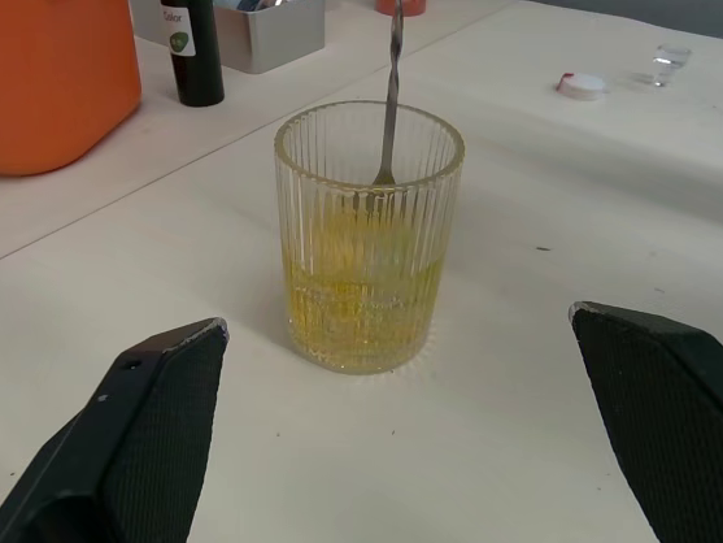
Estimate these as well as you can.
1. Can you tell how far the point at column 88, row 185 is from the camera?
Approx. 12.8in
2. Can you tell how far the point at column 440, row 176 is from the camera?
Approx. 6.6in
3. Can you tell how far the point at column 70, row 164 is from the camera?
Approx. 13.5in
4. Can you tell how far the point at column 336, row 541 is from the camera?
Approx. 6.5in
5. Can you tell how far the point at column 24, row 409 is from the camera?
Approx. 7.9in
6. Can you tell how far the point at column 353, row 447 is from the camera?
Approx. 7.6in
